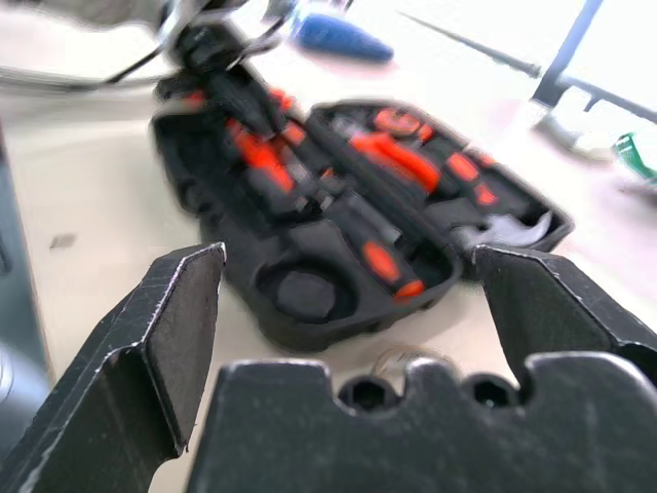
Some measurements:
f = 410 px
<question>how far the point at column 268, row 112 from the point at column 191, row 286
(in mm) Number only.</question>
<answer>272</answer>
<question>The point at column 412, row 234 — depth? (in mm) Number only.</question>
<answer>288</answer>
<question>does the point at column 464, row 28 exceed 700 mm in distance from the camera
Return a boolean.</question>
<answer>true</answer>
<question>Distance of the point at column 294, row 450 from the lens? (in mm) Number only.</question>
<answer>42</answer>
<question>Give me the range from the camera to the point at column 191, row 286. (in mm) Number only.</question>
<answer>78</answer>
